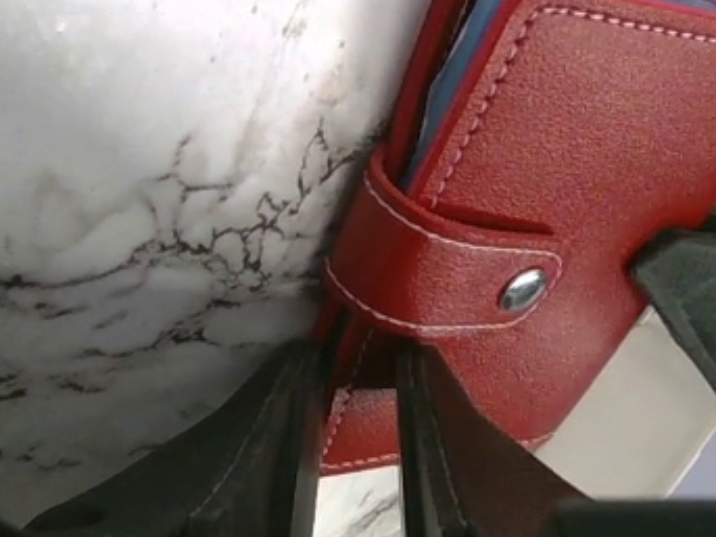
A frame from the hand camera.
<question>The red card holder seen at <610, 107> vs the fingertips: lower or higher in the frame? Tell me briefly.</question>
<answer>In the frame, the red card holder seen at <610, 107> appears higher than the fingertips.</answer>
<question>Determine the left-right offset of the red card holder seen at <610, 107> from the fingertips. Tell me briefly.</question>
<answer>Something like 41 mm to the right.</answer>
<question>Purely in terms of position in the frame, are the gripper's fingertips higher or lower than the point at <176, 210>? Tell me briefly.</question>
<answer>In the frame, the gripper's fingertips appear lower than the point at <176, 210>.</answer>
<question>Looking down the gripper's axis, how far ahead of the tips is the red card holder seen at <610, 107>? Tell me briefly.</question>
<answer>Roughly 19 mm.</answer>
